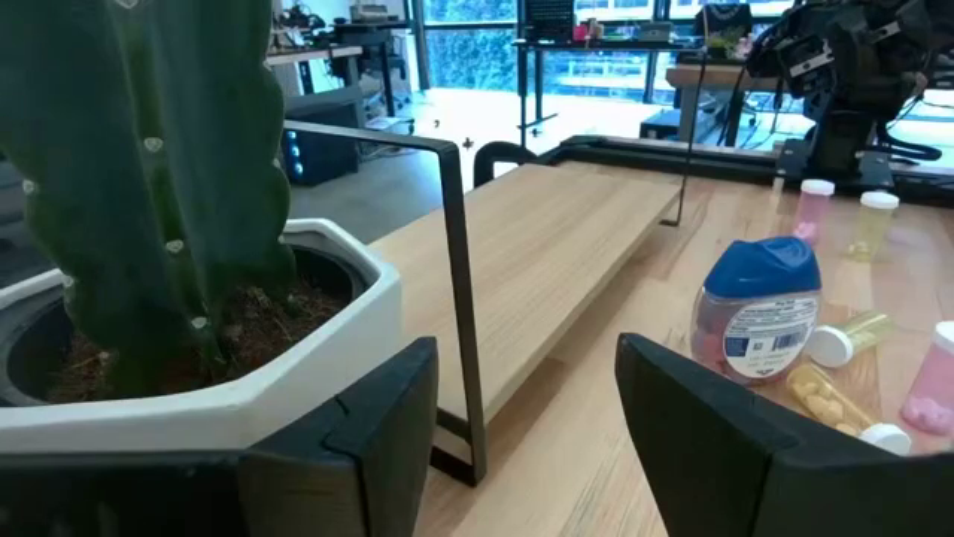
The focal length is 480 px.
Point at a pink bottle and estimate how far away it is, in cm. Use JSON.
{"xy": [929, 404], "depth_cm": 27.5}
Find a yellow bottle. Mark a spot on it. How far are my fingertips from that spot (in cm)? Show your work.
Where the fingertips would meet: pixel (526, 357), depth: about 11.0 cm
Yellow bottle: pixel (880, 203), depth: about 42.3 cm
Ahead = object depth - fingertip depth = 42.3 - 11.0 = 31.3 cm
Right of the fingertips: about 34.2 cm
Down from the fingertips: about -8.1 cm
Distance = sqrt(ahead^2 + right^2 + down^2) = sqrt(31.3^2 + 34.2^2 + (-8.1)^2) = 47.1 cm
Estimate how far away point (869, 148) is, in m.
0.638
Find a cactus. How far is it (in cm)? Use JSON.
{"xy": [140, 94], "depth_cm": 11.1}
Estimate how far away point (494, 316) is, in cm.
31.7
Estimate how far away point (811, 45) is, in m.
0.492
